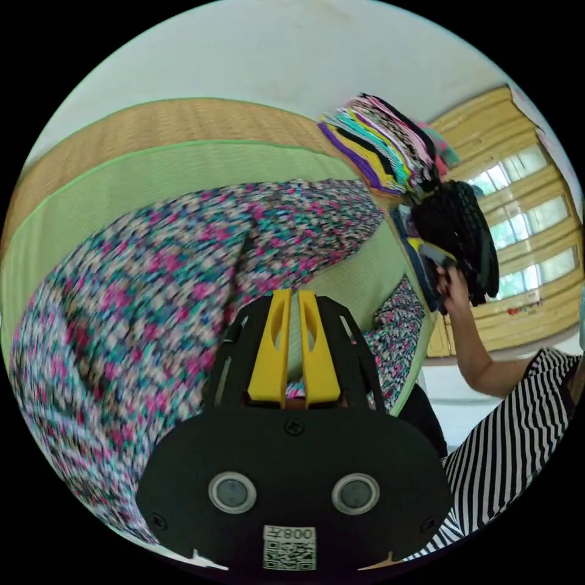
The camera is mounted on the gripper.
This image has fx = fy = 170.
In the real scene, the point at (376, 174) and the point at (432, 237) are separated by 300 mm, point to point.
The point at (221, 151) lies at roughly 264 mm from the camera.
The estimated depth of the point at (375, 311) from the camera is 375 mm.
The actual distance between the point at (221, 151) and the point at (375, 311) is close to 493 mm.
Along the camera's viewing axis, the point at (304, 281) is 283 mm out.
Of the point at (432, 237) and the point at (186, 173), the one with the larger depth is the point at (432, 237).
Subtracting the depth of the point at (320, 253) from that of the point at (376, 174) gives 168 mm.
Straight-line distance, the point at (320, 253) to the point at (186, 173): 289 mm.
